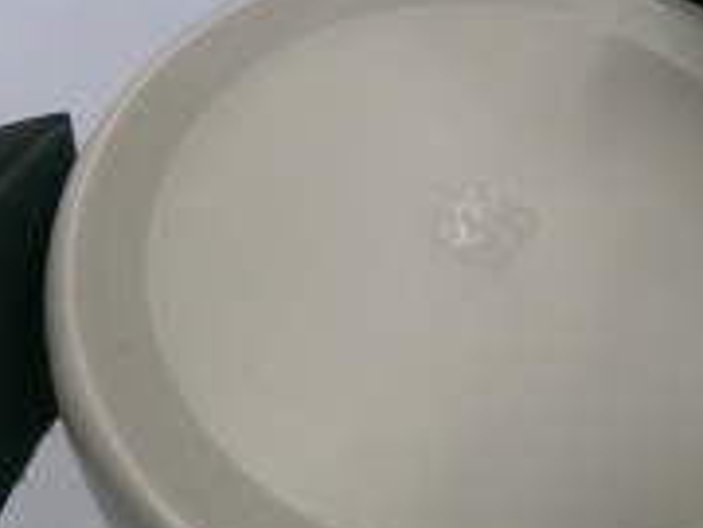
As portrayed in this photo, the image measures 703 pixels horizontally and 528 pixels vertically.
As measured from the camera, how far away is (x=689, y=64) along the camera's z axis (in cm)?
8.5

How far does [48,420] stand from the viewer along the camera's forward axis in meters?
0.083

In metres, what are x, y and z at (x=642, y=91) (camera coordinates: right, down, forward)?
(0.030, -0.017, 0.084)

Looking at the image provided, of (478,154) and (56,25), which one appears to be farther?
(56,25)

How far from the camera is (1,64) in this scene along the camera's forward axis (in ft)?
1.011

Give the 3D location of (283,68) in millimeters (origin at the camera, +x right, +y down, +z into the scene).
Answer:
(-7, -20, 86)

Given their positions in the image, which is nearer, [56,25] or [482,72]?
[482,72]

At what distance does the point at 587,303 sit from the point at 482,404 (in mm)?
13

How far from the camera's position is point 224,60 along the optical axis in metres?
0.086

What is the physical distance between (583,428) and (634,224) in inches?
0.80

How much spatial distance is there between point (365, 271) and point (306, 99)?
20mm

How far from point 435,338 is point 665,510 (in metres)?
0.023

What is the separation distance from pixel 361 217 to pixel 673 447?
0.109 feet

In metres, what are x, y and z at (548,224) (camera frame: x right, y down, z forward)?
(0.018, -0.004, 0.077)

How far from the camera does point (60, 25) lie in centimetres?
31.8

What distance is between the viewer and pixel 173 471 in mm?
66

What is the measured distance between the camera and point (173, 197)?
79 mm

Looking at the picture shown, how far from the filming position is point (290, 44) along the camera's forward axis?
3.42 inches

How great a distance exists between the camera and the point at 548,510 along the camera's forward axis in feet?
0.211

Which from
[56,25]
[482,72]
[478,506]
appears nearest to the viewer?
[478,506]

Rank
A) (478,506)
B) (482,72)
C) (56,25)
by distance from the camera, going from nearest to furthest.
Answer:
(478,506) → (482,72) → (56,25)

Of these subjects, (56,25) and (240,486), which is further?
(56,25)

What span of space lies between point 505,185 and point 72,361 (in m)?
0.041
